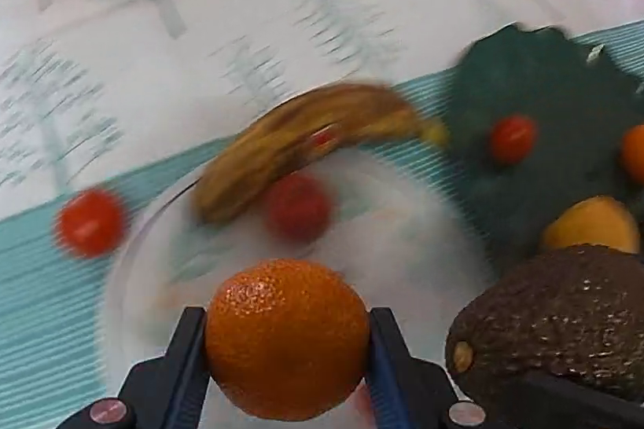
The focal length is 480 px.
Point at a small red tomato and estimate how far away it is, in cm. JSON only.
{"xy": [92, 218], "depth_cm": 21.8}
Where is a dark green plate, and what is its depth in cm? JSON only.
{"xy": [581, 101], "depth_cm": 30.5}
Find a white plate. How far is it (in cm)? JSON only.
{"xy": [398, 240], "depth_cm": 25.5}
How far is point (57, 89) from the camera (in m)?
0.28
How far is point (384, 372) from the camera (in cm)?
9.8
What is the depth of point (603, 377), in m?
0.10
